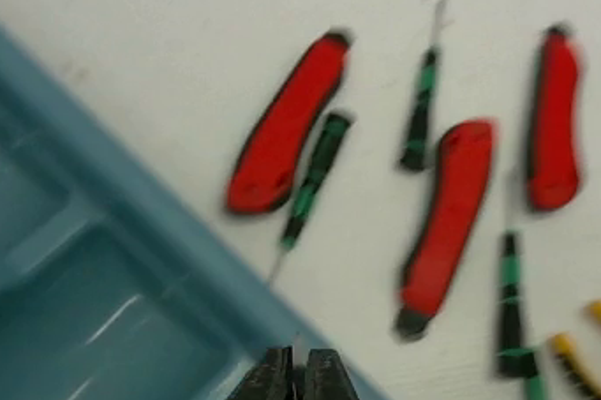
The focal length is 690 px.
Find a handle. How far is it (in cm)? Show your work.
Location: (261, 180)
Opposite edges: (265, 112), (310, 132)
Size in pixels = √((310 − 265)² + (132 − 112)²) = 49 px
Real size ≈ 3.1 cm
Distance = focal length × real size ÷ size in pixels = 690 × 3.1 ÷ 49 = 43.7 cm
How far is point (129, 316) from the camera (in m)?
0.390
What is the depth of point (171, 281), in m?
0.351
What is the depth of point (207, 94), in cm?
45.0
